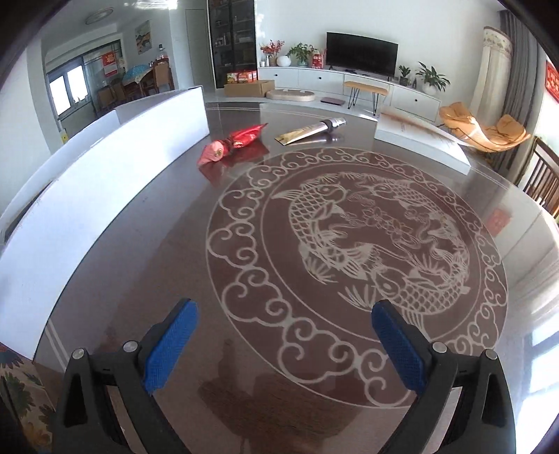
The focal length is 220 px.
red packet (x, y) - <232, 143>
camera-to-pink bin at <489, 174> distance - pink bin not visible
